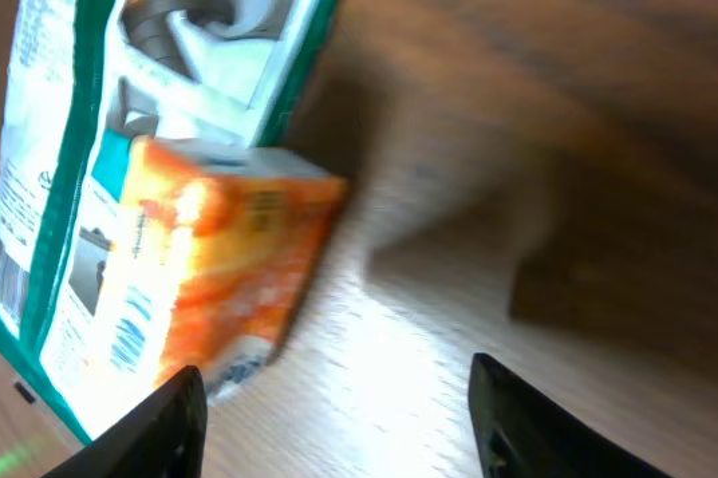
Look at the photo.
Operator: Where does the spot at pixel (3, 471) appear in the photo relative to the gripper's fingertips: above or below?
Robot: In the photo, the spot at pixel (3, 471) is below the gripper's fingertips.
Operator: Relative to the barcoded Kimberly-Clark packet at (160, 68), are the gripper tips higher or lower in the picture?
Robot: The gripper tips are lower in the picture.
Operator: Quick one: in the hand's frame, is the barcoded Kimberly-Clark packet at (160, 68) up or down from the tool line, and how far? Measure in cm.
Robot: You'd move 6.4 centimeters up.
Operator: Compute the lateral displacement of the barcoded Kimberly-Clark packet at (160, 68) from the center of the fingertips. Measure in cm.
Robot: About 4.9 centimeters to the left, I think.
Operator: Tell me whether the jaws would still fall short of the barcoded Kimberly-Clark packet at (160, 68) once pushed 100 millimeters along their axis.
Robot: no
